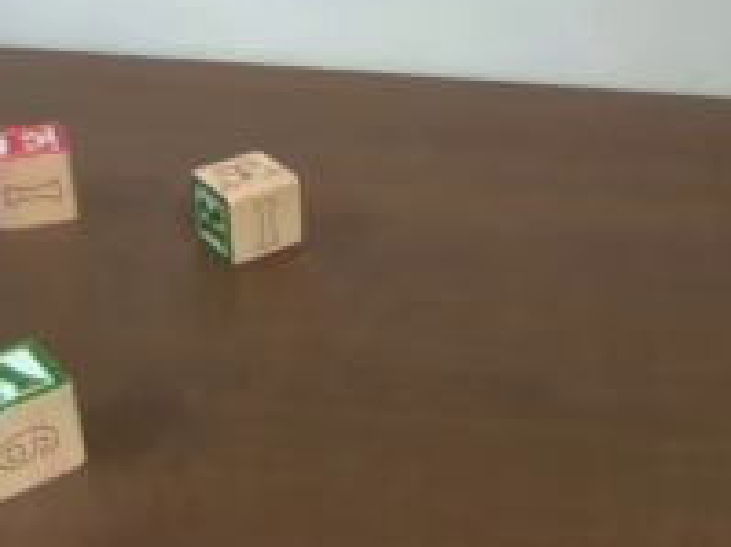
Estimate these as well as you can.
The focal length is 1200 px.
**Given the spot at column 354, row 82 and the spot at column 141, row 464, return the one closer to the camera.**
The spot at column 141, row 464.

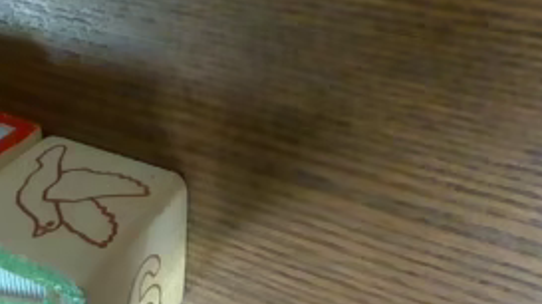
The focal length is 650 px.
**Given the spot at column 104, row 167 and the spot at column 501, row 60, return the one closer to the camera.**
The spot at column 501, row 60.

